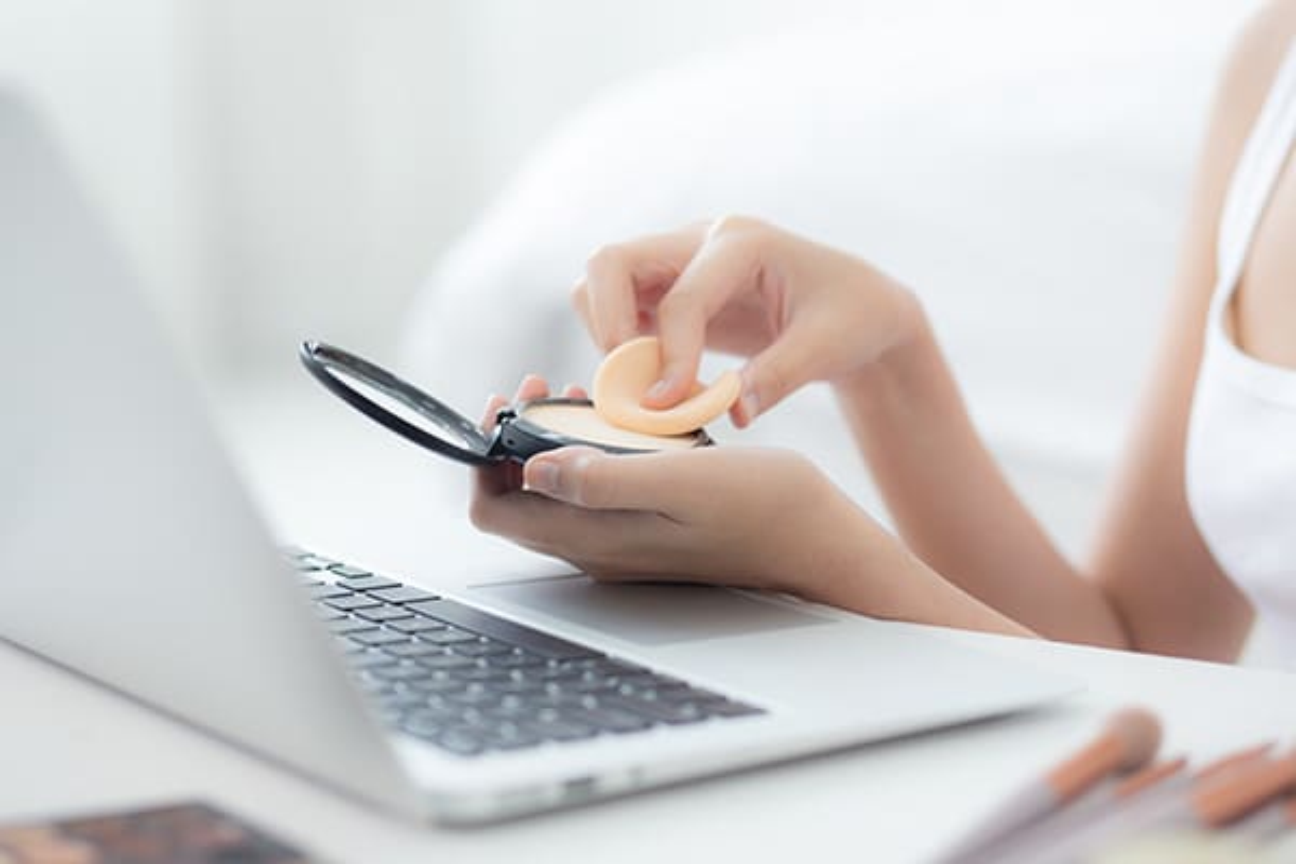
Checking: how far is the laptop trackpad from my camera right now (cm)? Around 86.9 cm.
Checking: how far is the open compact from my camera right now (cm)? Around 89.4 cm.
